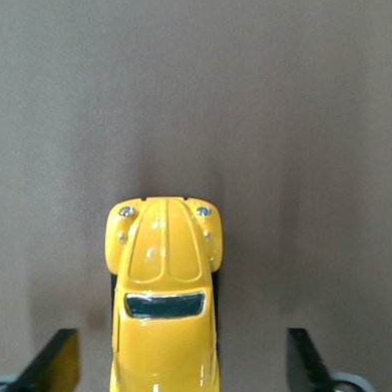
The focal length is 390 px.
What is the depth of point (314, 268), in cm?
18.1
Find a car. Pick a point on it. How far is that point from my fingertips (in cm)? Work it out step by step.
Where the fingertips would meet: pixel (183, 338), depth ~ 16.4 cm
Car: pixel (165, 314), depth ~ 14.2 cm
Ahead = object depth - fingertip depth = 14.2 - 16.4 = -2.2 cm
Right of the fingertips ~ -0.5 cm
Down from the fingertips ~ -1.7 cm
Straight-line distance = sqrt(ahead**2 + right**2 + down**2) = sqrt((-2.2)**2 + (-0.5)**2 + (-1.7)**2) = 2.8 cm
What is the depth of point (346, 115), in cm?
17.9
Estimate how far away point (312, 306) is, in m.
0.183
